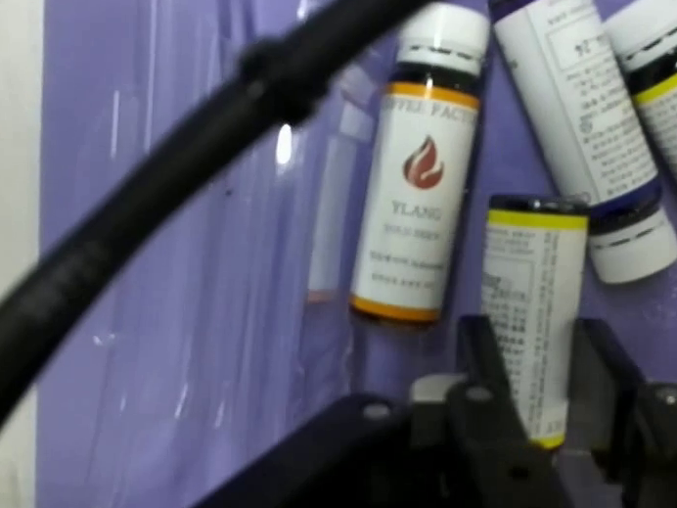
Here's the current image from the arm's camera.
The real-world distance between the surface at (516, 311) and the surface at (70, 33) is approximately 133 millimetres.
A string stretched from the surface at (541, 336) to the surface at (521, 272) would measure 15 millimetres.
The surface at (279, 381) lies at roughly 202 millimetres from the camera.
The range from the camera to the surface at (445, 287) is 193 millimetres.
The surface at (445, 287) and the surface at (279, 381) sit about 53 millimetres from each other.
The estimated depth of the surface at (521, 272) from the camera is 155 millimetres.
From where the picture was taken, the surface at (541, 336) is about 155 millimetres away.
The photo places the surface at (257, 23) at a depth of 190 millimetres.
